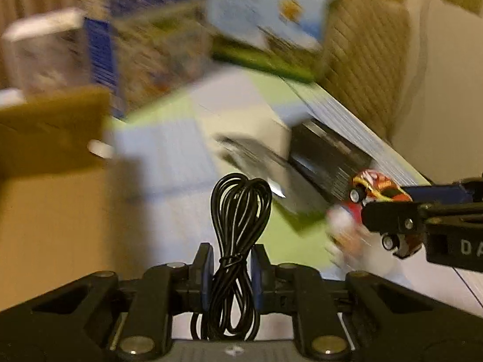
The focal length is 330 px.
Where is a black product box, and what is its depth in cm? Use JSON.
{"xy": [329, 161], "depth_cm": 39.5}
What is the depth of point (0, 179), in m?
0.414
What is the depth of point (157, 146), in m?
0.511
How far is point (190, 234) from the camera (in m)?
0.383
